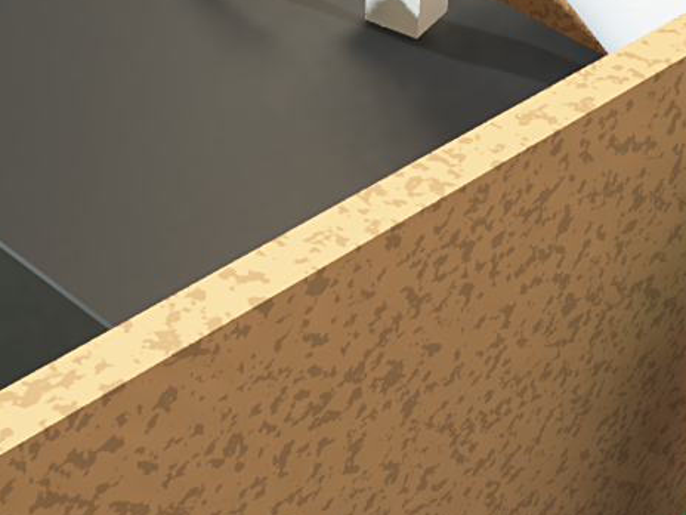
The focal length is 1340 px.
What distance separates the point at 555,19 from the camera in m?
0.633

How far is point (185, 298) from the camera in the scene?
230mm

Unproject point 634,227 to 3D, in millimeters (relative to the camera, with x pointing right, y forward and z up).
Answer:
(70, 326, 7)

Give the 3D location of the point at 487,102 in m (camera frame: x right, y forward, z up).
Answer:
(0.047, 0.435, 0.050)

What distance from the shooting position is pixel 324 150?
0.386 metres

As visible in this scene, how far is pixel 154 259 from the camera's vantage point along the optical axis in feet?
1.064

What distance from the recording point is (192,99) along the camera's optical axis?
15.37 inches

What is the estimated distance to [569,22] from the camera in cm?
62.7

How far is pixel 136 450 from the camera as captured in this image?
226mm

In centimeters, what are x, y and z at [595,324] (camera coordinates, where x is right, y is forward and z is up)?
(6.3, 33.9, -1.7)

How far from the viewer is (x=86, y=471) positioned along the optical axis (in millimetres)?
219

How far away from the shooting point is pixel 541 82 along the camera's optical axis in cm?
45.8
